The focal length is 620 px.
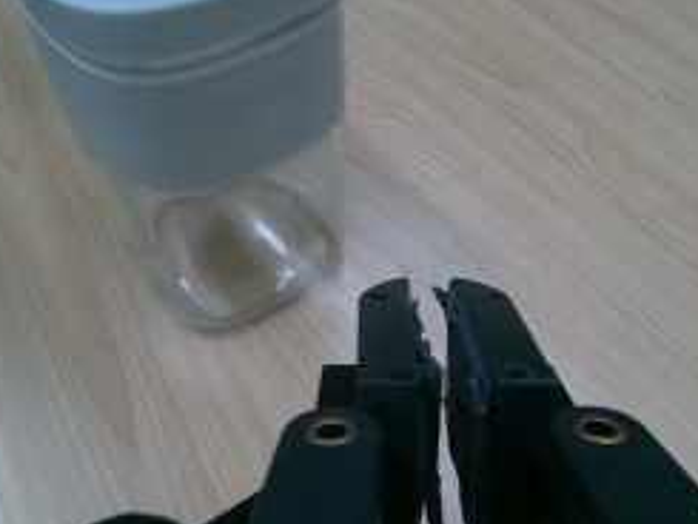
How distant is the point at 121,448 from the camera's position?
0.194m

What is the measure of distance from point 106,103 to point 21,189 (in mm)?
142

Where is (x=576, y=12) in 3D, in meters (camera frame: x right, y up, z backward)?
(0.137, 0.149, -0.370)

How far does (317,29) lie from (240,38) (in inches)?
0.91

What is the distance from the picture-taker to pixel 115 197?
10.42 inches

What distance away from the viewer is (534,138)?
11.58 inches

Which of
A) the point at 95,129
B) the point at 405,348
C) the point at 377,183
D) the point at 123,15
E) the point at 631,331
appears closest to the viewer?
the point at 405,348

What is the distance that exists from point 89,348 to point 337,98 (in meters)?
0.121

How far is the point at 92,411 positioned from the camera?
0.663 feet

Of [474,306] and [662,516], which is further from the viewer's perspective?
[474,306]

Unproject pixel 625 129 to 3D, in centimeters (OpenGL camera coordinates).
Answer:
(13.6, 6.5, -29.9)

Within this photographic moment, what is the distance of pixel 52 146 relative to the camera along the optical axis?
0.935 ft

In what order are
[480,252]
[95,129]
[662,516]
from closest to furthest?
1. [662,516]
2. [95,129]
3. [480,252]

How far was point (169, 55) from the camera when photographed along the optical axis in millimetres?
140

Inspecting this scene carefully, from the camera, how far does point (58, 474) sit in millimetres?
189

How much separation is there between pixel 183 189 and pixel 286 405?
7.9cm

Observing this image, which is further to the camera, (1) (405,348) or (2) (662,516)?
(1) (405,348)

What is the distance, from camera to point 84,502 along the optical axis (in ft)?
0.599

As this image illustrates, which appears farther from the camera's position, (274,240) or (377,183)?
(377,183)

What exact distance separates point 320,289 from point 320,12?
10.7 cm

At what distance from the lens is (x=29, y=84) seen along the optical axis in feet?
1.030

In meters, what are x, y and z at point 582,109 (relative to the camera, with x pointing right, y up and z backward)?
(0.118, 0.077, -0.310)

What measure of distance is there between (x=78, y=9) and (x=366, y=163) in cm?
16.0
